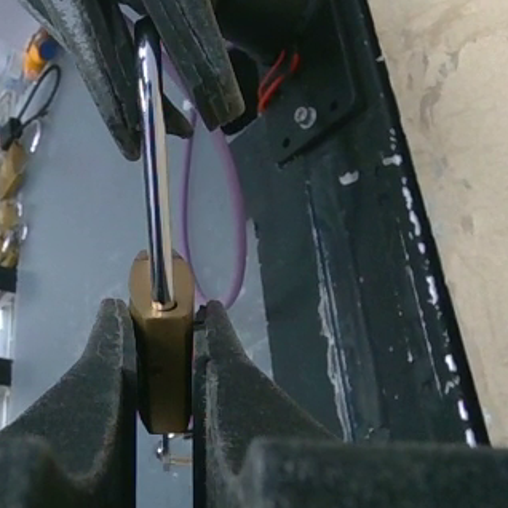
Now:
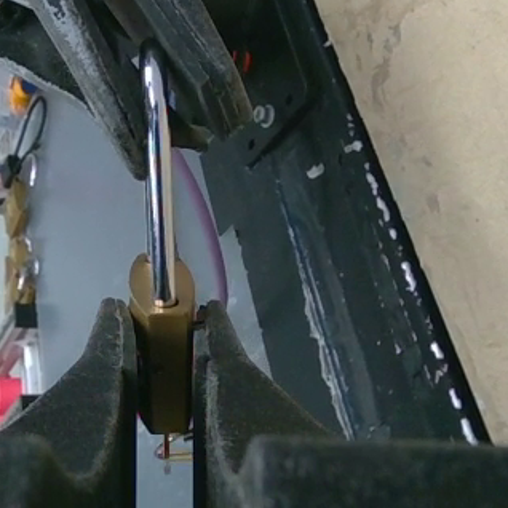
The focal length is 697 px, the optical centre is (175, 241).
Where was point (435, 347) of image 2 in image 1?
[449, 360]
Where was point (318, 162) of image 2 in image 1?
[353, 169]
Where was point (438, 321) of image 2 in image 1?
[456, 336]
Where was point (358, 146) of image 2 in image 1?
[397, 160]
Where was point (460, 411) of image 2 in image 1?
[466, 422]
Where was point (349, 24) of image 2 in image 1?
[405, 44]
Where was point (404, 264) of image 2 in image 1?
[429, 278]
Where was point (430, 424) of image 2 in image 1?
[434, 432]
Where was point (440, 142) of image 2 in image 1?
[483, 168]
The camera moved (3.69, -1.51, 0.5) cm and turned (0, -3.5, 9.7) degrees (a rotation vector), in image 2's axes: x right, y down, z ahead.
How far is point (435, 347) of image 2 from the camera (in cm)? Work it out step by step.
In image 1: (449, 360)
Lens distortion: small
With the camera's turn undone = (449, 360) rotated by (0, 3.5, -9.7) degrees = (516, 310)
Disparity in x = 516 − 435 = 81 px
Pixels from centre = 516 − 175 = 341 px
Depth = (focal length × move right − pixels from centre × move ahead) ÷ disparity = (697 × 3.69 − 341 × 0.5) ÷ 81 = (2571.93 − 170.5) ÷ 81 = 2401.43 ÷ 81 = 29.6 cm
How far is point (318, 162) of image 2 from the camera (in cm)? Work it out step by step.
In image 1: (353, 169)
Lens distortion: small
With the camera's turn undone = (353, 169) rotated by (0, 3.5, -9.7) degrees = (384, 135)
Disparity in x = 384 − 318 = 66 px
Pixels from centre = 384 − 175 = 209 px
Depth = (focal length × move right − pixels from centre × move ahead) ÷ disparity = (697 × 3.69 − 209 × 0.5) ÷ 66 = (2571.93 − 104.5) ÷ 66 = 2467.43 ÷ 66 = 37.4 cm
